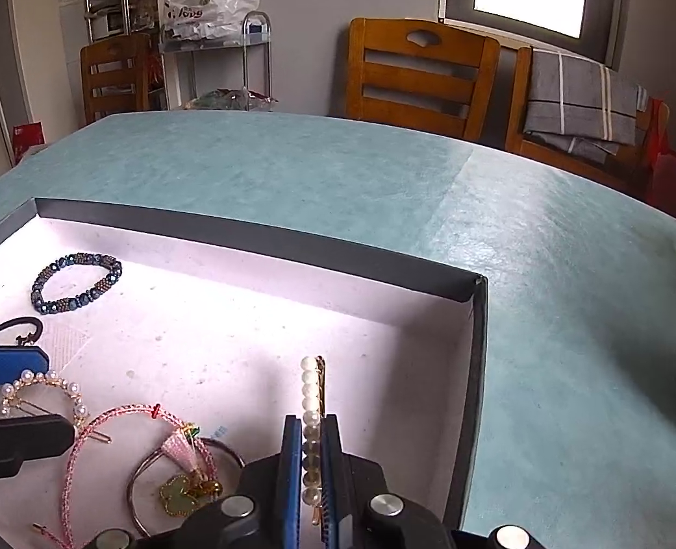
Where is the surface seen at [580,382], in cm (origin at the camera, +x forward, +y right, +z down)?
(17.4, 12.7, 5.0)

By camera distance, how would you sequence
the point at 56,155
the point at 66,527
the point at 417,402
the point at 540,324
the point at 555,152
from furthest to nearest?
1. the point at 555,152
2. the point at 56,155
3. the point at 540,324
4. the point at 417,402
5. the point at 66,527

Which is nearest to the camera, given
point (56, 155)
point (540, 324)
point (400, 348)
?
point (400, 348)

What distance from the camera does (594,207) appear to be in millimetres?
352

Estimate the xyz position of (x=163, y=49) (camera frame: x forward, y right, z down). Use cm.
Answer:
(105.2, -53.0, -74.7)

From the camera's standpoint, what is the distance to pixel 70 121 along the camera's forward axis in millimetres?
1932

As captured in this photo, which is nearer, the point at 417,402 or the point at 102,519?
the point at 102,519

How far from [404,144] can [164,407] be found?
0.367 m

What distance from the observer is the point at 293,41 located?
1.119 metres

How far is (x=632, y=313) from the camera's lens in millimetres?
223

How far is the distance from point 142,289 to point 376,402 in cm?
14.2

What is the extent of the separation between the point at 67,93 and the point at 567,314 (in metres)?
2.652

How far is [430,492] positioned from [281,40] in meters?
1.322

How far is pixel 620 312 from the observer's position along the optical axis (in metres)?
0.222

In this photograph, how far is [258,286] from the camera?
0.674 ft

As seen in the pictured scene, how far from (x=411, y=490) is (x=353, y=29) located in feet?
3.840

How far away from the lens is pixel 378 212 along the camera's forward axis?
29.1 cm

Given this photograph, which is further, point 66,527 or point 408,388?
point 408,388

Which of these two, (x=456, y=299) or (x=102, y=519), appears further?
(x=456, y=299)

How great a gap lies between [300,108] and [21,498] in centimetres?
132.8

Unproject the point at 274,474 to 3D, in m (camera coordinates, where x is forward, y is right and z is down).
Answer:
(0.085, -0.015, 0.047)

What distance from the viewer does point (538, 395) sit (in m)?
0.166

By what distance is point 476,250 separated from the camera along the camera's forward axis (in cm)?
26.0
